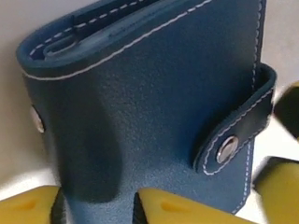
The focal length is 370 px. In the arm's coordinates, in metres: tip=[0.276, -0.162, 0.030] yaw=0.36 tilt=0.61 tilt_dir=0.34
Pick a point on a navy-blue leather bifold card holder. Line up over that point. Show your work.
Navy-blue leather bifold card holder: at (150, 86)
Where the gripper would land: (99, 204)
Error right in the image ≈ 0.013 m
Error up in the image ≈ 0.030 m
Image right, in the arm's axes = (cos(yaw), sin(yaw)) = (cos(0.36), sin(0.36)) = (0.936, 0.352)
Image up, in the arm's axes = (-sin(yaw), cos(yaw)) = (-0.352, 0.936)
Move = error right × image right + error up × image up = 0.013 × (0.936, 0.352) + 0.030 × (-0.352, 0.936) = (0.002, 0.033) m
New position = tip + move = (0.276, -0.162) + (0.002, 0.033) = (0.278, -0.129) m
Distance to move = √(0.002² + 0.033²) = 0.033 m
Lined up before moving (within 0.02 m)? 0.033 ≥ 0.02, so no
